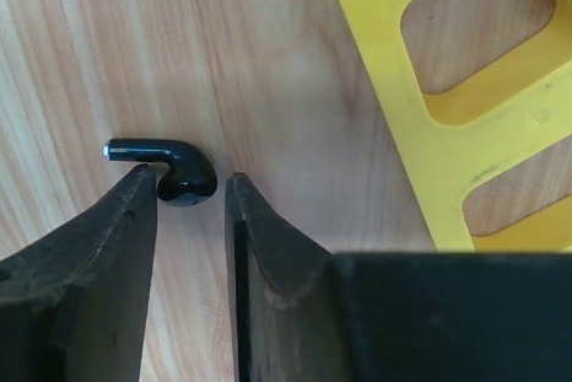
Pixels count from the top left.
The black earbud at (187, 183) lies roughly 2 mm from the fingertips.
